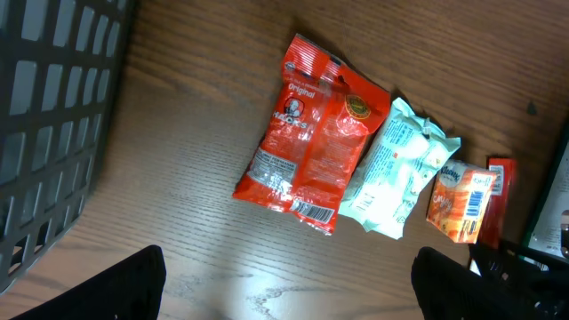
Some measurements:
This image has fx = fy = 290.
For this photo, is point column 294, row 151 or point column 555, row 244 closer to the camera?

Point column 294, row 151.

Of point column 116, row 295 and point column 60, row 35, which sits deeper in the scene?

Point column 60, row 35.

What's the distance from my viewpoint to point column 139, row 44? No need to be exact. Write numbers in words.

Twenty-seven centimetres.

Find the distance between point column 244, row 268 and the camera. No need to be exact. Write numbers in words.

Thirty-two centimetres.

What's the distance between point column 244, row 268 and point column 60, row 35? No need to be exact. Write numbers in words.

Twenty-seven centimetres.

